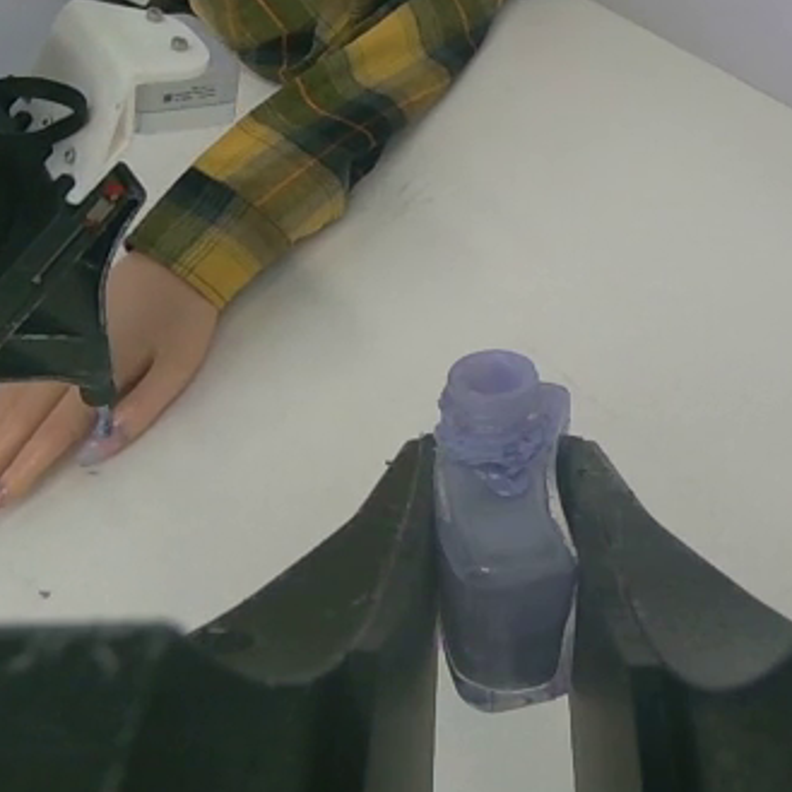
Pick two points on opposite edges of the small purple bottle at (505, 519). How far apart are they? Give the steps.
Real size ≈ 4.7 cm
Edges: (498, 351), (514, 705)
Apparent size = √((514 − 498)² + (705 − 351)²) = 354 px
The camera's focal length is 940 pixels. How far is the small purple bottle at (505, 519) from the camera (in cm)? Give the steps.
Depth = focal length × real size ÷ apparent size = 940 × 4.7 ÷ 354 = 12.5 cm
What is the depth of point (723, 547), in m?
0.428
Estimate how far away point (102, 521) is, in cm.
45.2
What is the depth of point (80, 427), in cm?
46.6
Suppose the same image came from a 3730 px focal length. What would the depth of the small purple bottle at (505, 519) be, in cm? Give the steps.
Depth = focal length × real size ÷ apparent size = 3730 × 4.7 ÷ 354 = 49.5 cm
